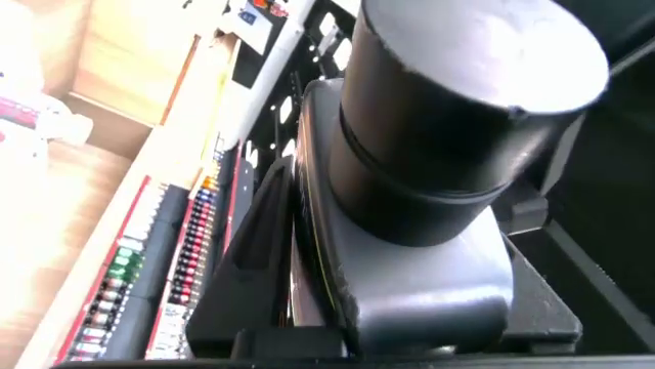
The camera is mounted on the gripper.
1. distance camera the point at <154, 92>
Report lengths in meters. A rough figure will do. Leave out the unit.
0.99
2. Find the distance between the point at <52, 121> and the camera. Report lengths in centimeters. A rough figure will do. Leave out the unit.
44
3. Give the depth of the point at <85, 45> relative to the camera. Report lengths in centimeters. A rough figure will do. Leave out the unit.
89
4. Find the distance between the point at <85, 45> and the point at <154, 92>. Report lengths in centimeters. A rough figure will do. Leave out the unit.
19
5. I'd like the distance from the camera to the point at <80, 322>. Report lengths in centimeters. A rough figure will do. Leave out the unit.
64
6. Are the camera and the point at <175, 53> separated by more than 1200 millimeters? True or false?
false
